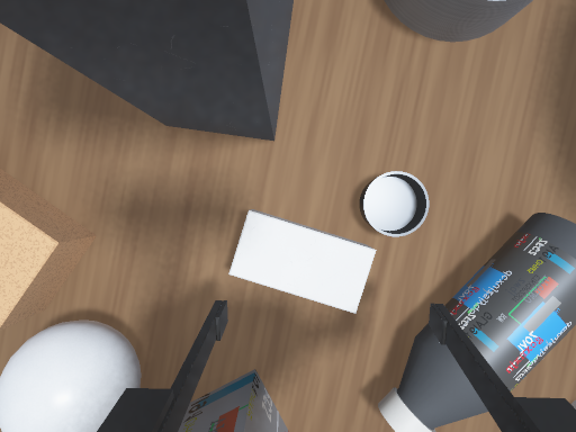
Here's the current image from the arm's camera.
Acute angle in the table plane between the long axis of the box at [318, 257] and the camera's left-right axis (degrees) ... 17°
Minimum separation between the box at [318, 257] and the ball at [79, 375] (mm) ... 67 millimetres
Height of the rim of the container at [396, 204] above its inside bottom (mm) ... 14 millimetres
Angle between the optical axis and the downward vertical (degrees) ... 2°
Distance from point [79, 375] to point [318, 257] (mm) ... 129 millimetres
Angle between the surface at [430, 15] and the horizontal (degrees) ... 90°
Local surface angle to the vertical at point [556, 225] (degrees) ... 30°
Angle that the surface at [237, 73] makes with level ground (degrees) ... 90°
